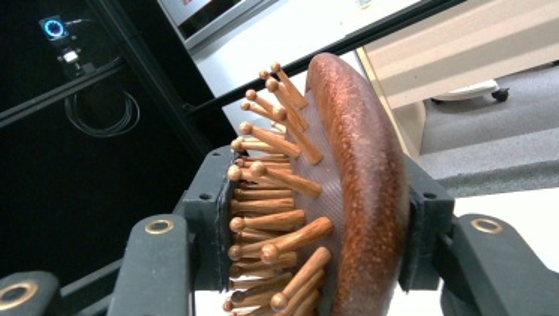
the spot at pixel [188, 111] distance to camera:
5 ft.
camera range to the spot at pixel [150, 152]:
5 ft.
closer: the spot at pixel [387, 171] or the spot at pixel [141, 198]:
The spot at pixel [387, 171].
farther from lens, the hairbrush at pixel [348, 195] or the spot at pixel [117, 140]:
The spot at pixel [117, 140].
greater camera distance (the spot at pixel [321, 14], the spot at pixel [504, 249]):
The spot at pixel [321, 14].
